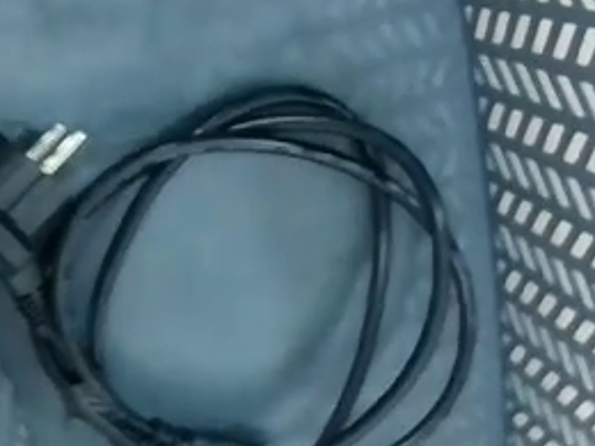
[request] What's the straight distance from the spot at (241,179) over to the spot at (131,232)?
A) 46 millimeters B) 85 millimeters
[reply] A)
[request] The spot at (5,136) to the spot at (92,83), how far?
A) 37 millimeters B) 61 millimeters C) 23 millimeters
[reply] A)
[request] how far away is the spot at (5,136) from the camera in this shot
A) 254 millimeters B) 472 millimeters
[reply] A)
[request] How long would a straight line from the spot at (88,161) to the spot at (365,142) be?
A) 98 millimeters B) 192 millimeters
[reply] A)
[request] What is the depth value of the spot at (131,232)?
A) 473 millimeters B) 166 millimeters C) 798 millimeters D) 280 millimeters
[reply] D)
